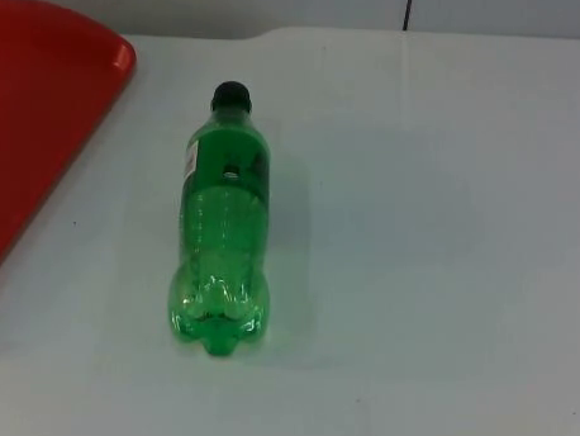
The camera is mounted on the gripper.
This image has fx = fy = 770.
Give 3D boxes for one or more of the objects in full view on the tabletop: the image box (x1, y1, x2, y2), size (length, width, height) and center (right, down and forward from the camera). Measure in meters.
- green plastic bottle: [168, 82, 270, 356]; [0.231, 0.058, 0.060]; [-0.042, -0.012, 0.536] m

